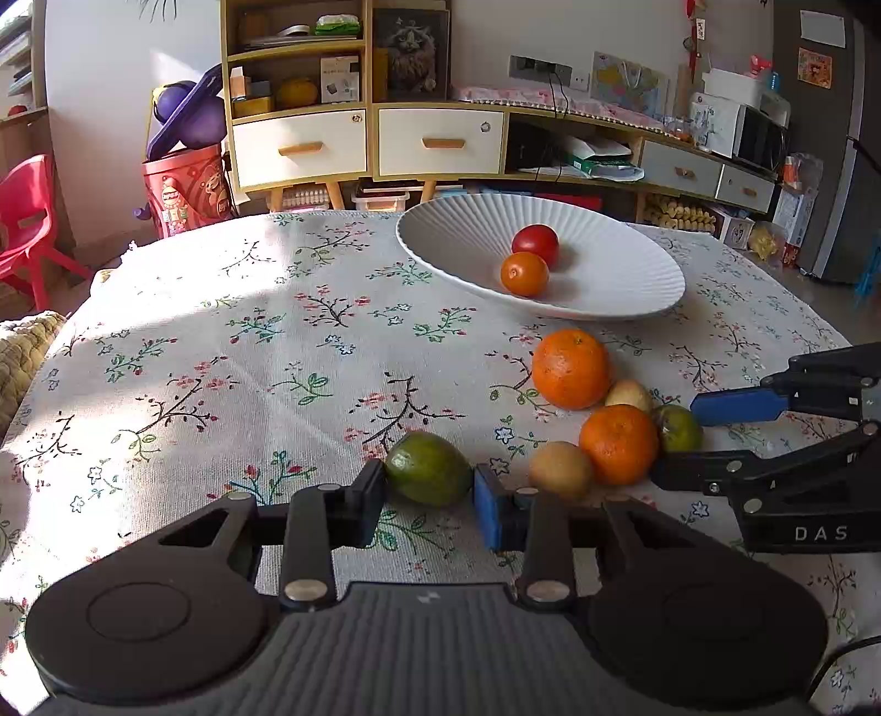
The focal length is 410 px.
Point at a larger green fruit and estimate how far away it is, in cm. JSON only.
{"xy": [428, 467], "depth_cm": 14.3}
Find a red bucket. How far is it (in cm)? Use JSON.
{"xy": [185, 190], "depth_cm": 91.1}
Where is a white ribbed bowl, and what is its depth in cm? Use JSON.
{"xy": [606, 298], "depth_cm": 26.7}
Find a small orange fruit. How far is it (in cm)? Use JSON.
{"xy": [525, 274], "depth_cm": 25.8}
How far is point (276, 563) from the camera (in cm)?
13.2
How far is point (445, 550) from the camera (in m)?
0.14
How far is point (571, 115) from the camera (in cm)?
105.3
